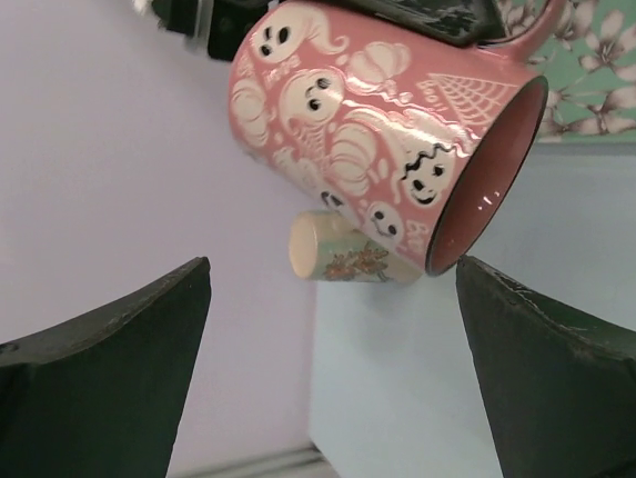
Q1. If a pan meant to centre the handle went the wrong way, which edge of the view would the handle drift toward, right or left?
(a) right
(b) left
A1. (a)

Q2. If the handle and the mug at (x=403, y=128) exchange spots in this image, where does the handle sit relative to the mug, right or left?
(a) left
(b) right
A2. (a)

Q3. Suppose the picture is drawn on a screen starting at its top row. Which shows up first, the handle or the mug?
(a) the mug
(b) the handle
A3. (b)

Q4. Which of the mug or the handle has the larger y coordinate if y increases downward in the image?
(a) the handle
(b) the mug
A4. (b)

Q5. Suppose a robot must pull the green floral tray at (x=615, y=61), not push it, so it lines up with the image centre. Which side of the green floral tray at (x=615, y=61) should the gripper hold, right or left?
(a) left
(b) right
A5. (a)

